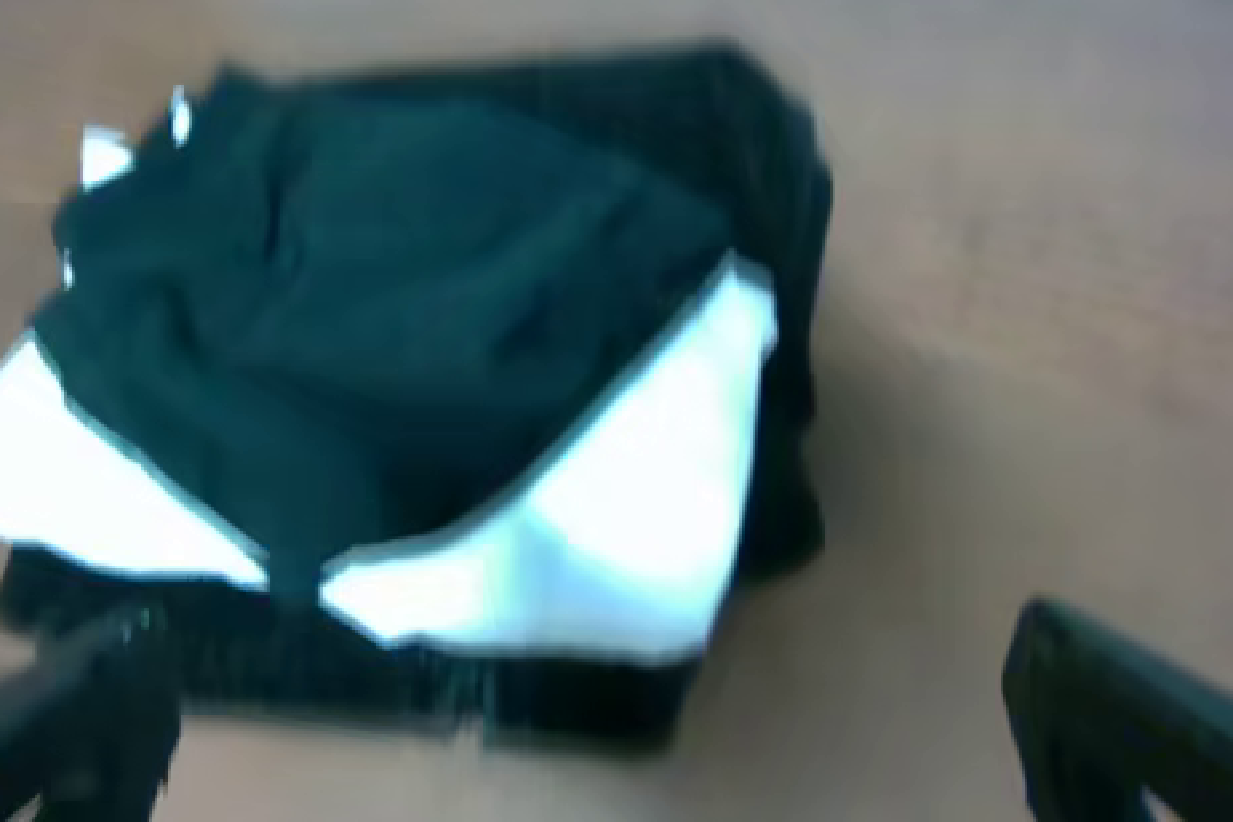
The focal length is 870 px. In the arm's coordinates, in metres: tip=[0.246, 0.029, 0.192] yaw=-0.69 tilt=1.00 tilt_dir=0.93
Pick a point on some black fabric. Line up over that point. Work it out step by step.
Black fabric: at (382, 273)
Where the gripper would land: (616, 788)
Error right in the image: about -0.048 m
Error up in the image: about 0.098 m
Image right, in the arm's axes = (cos(yaw), sin(yaw)) = (cos(-0.69), sin(-0.69)) = (0.771, -0.637)
Image up, in the arm's axes = (-sin(yaw), cos(yaw)) = (0.637, 0.771)
Move = error right * image right + error up * image up = -0.048 * (0.771, -0.637) + 0.098 * (0.637, 0.771) = (0.025, 0.106) m
Target = tip + move = (0.246, 0.029) + (0.025, 0.106) = (0.271, 0.135) m
Distance to move = sqrt(0.025^2 + 0.106^2) = 0.109 m
Already lined up (within 0.02 m)? 0.109 >= 0.02, so no
